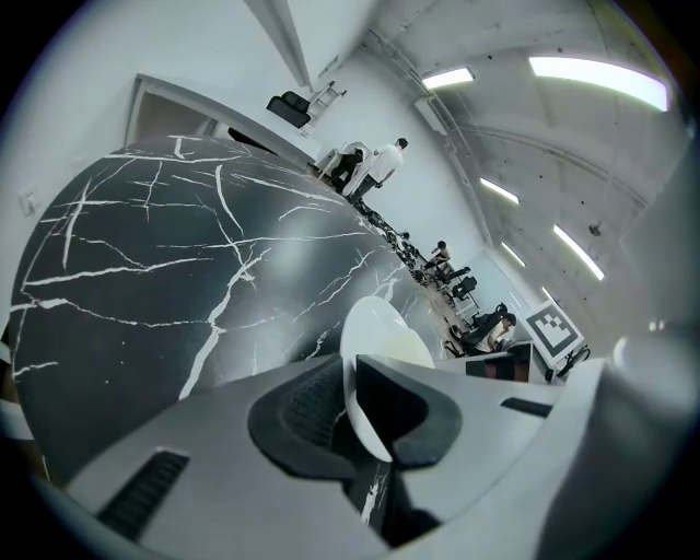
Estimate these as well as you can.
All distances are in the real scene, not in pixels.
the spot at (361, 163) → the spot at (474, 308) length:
5.93m
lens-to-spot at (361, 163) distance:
2.16m
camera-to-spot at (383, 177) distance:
2.78m
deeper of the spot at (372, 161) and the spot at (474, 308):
the spot at (474, 308)
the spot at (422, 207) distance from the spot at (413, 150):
1.74m
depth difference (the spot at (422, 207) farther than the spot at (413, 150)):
1.22m
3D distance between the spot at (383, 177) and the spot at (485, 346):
3.30m
